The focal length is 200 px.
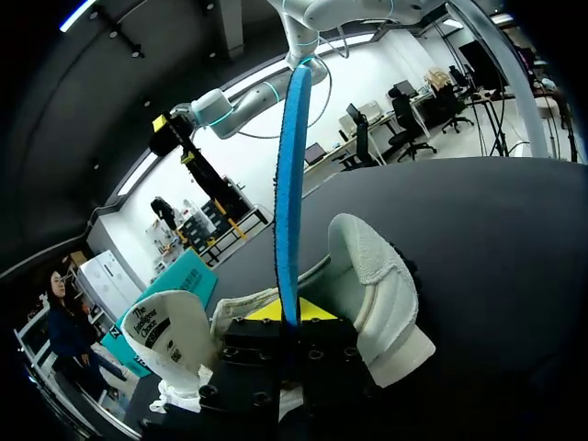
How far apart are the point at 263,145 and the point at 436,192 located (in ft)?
9.99

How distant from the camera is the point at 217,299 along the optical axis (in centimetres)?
48.9

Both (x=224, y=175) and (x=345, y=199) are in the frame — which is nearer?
(x=345, y=199)

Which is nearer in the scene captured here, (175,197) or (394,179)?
(394,179)

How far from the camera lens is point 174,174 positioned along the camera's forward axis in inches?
109.97

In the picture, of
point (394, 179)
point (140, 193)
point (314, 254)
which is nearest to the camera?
point (314, 254)

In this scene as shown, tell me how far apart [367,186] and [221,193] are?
213.0 centimetres

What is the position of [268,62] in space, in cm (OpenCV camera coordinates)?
(-39.2, -273.4, 237.5)

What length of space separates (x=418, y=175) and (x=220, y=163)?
3.07 m

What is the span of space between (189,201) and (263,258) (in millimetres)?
2893

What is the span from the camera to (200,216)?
105.02 inches

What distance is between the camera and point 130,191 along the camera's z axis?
265.8cm

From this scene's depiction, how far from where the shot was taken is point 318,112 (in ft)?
9.61

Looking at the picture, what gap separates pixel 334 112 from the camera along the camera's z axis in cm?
298.4

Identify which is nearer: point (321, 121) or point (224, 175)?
point (224, 175)

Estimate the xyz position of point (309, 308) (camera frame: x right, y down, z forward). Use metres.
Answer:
(0.009, 0.045, 0.099)

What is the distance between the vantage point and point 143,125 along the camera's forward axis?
7.088 feet

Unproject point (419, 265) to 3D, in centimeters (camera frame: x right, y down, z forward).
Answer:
(14.0, 4.4, 17.8)

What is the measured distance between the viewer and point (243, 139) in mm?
2888

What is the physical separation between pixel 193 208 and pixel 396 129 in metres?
3.87

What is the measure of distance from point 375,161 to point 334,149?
663mm

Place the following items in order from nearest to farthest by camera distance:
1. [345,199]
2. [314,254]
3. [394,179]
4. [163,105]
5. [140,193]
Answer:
[314,254], [394,179], [345,199], [163,105], [140,193]

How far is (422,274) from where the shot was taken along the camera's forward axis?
166 millimetres
